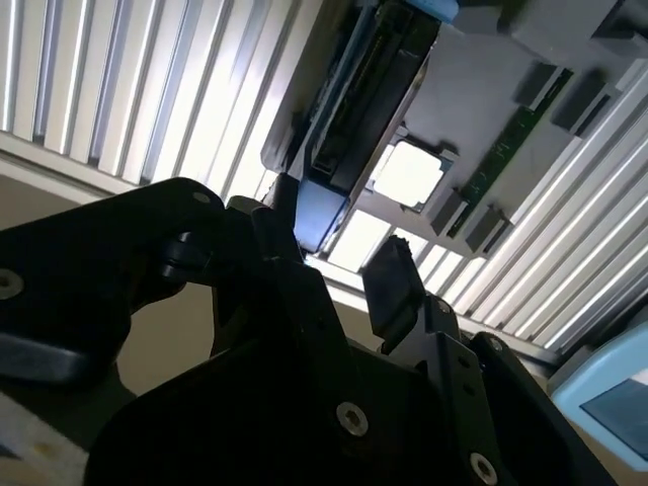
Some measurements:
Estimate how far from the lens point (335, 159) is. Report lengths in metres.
From where the picture was taken, point (335, 159) is about 0.153m away.
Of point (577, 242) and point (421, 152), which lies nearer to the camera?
Comparing how far point (577, 242) and point (421, 152) are from the camera, the nearer is point (421, 152).
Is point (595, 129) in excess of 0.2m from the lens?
Yes.
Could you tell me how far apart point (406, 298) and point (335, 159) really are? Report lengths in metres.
Measured point to point, point (406, 298) and point (335, 159) are 0.062m apart.
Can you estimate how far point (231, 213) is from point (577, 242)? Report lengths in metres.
The actual distance between point (577, 242) and point (231, 213) is close to 0.353m.
